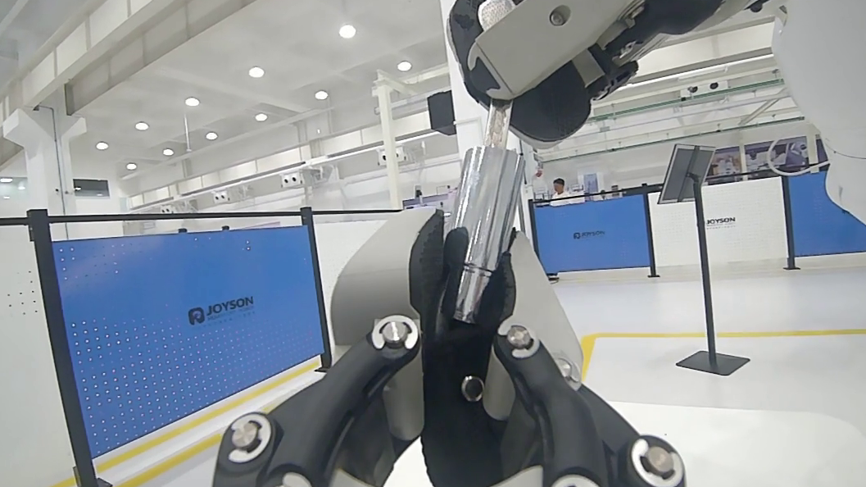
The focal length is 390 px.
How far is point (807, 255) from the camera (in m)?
4.111
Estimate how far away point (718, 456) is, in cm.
43.3
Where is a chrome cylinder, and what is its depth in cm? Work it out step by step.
Pixel: (488, 190)
Opposite edges: (462, 320), (498, 146)
Apparent size = √((498 - 462)² + (320 - 146)²) = 178 px
Actual size ≈ 5.1 cm
Depth = focal length · actual size / apparent size = 390 · 5.1 / 178 = 11.2 cm
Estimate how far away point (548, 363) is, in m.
0.087
